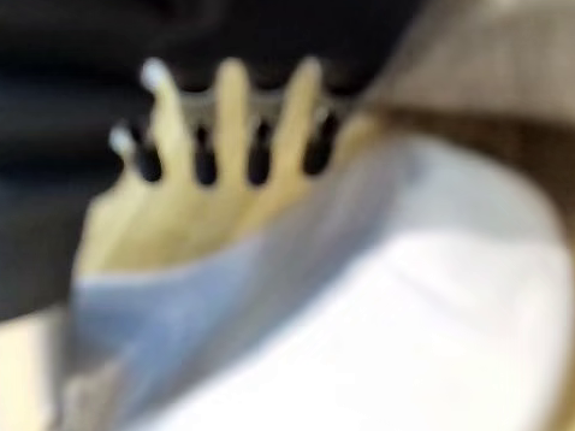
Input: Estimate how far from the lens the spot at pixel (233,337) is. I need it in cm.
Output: 13.2 cm
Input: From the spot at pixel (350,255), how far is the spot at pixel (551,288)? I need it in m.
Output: 0.054 m
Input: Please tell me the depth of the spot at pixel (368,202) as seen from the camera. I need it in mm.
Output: 137 mm
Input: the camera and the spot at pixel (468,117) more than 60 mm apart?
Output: yes
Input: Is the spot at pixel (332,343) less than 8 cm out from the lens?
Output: no
